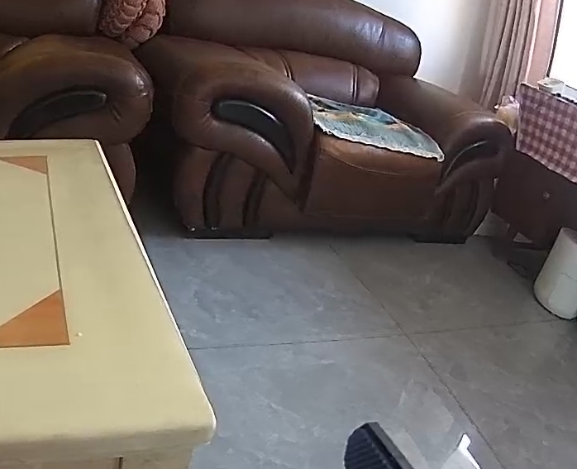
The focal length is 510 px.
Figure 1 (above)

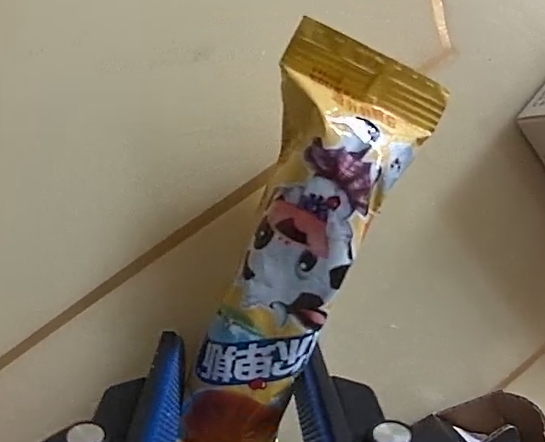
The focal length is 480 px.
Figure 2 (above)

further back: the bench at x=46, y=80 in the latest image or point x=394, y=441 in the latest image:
the bench at x=46, y=80 in the latest image
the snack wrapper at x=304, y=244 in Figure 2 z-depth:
0.09 m
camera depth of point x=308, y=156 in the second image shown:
0.09 m
